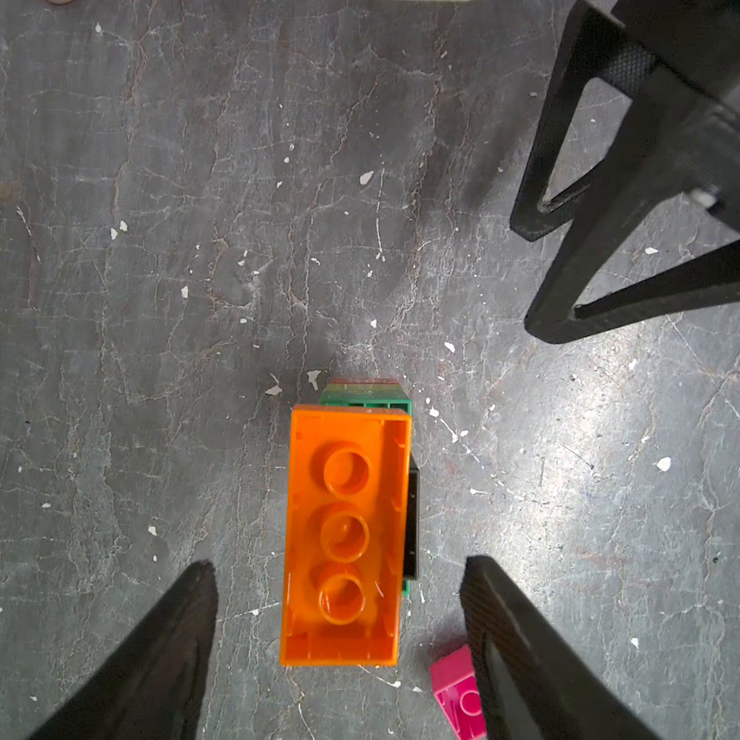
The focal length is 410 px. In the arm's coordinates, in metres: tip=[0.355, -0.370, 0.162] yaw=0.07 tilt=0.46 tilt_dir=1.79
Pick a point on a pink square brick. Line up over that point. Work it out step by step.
Pink square brick: pixel (454, 682)
Where the gripper would land: (344, 557)
Offset right in the image ≈ 0.051 m
Offset up in the image ≈ -0.117 m
Image right, in the arm's axes = (cos(yaw), sin(yaw)) = (cos(0.07), sin(0.07)) = (0.998, 0.070)
Image up, in the arm's axes = (-sin(yaw), cos(yaw)) = (-0.070, 0.998)
Move = offset right × image right + offset up × image up = 0.051 × (0.998, 0.070) + (-0.117) × (-0.070, 0.998) = (0.059, -0.113) m
New position = tip + move = (0.355, -0.370) + (0.059, -0.113) = (0.414, -0.483) m
Length of the move = √(0.059² + (-0.113)²) = 0.127 m
Lined up already (within 0.02 m)? 0.127 ≥ 0.02, so no
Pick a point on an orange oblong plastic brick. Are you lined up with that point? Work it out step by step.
Orange oblong plastic brick: pixel (351, 445)
Where the gripper would land: (344, 557)
Offset right in the image ≈ 0.002 m
Offset up in the image ≈ 0.028 m
Image right, in the arm's axes = (cos(yaw), sin(yaw)) = (cos(0.07), sin(0.07)) = (0.998, 0.070)
Image up, in the arm's axes = (-sin(yaw), cos(yaw)) = (-0.070, 0.998)
Move = offset right × image right + offset up × image up = 0.002 × (0.998, 0.070) + 0.028 × (-0.070, 0.998) = (0.000, 0.028) m
New position = tip + move = (0.355, -0.370) + (0.000, 0.028) = (0.355, -0.342) m
Length of the move = √(0.000² + 0.028²) = 0.028 m
Lined up (within 0.02 m)? 0.028 ≥ 0.02, so no
